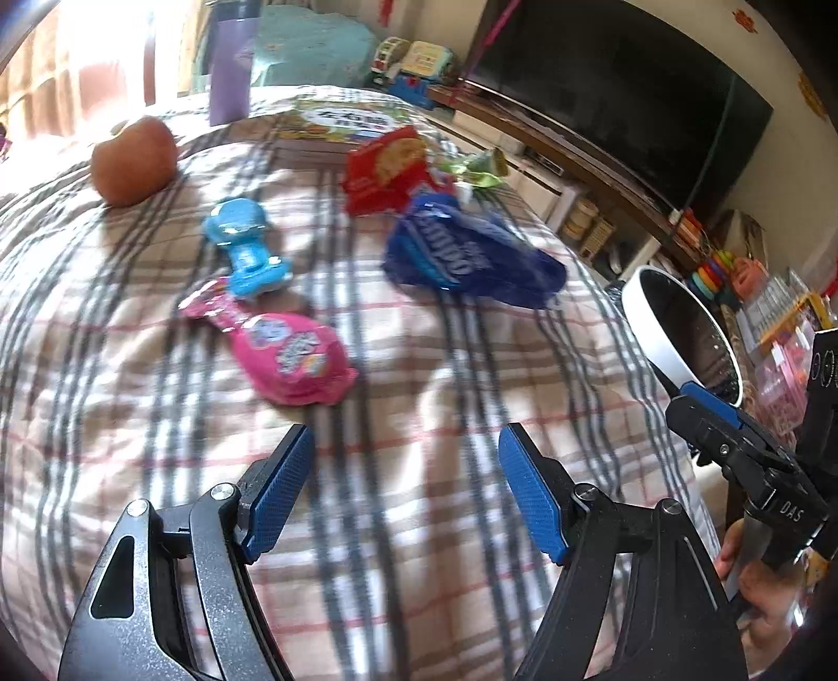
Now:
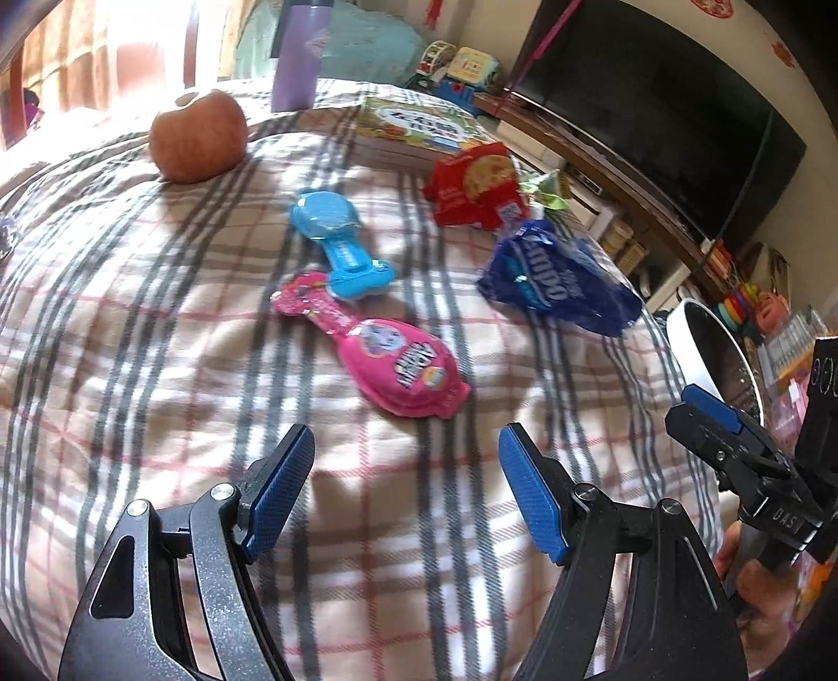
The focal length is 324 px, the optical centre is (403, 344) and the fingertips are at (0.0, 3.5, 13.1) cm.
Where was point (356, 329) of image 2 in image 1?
[248, 325]
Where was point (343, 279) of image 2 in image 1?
[241, 280]
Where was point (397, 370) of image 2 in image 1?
[277, 360]
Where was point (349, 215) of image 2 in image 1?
[255, 218]
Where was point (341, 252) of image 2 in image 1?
[244, 255]
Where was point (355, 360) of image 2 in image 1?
[244, 354]
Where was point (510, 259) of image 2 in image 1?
[405, 238]
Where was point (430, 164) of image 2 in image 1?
[347, 158]
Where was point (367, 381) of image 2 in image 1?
[255, 373]
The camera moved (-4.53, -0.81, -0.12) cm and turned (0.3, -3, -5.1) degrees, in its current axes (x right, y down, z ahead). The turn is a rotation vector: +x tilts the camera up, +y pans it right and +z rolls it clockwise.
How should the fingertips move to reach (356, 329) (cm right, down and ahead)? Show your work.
Same point in image 1: (248, 325)
Lens distortion: too large to triangulate
Depth ≈ 14.9 cm
Right of the camera = (x − centre x) × depth ÷ focal length = (356 − 403) × 14.9 ÷ 324 = -2.2 cm
Down from the camera = (y − centre y) × depth ÷ focal length = (329 − 344) × 14.9 ÷ 324 = -0.7 cm
From the fingertips = (right, down, depth) − fingertips = (-2.2, -0.7, 14.9) − (0.0, 3.5, 13.1) = (-2.2, -4.2, 1.8) cm
If I closed now, would that point be between the fingertips? no
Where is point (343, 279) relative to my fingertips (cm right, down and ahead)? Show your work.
Same point in image 1: (241, 280)
Lens distortion: too large to triangulate
Depth ≈ 16.3 cm
Right of the camera = (x − centre x) × depth ÷ focal length = (343 − 403) × 16.3 ÷ 324 = -3.0 cm
Down from the camera = (y − centre y) × depth ÷ focal length = (279 − 344) × 16.3 ÷ 324 = -3.3 cm
From the fingertips = (right, down, depth) − fingertips = (-3.0, -3.3, 16.3) − (0.0, 3.5, 13.1) = (-3.0, -6.8, 3.2) cm
If I closed now, would that point be between the fingertips? no
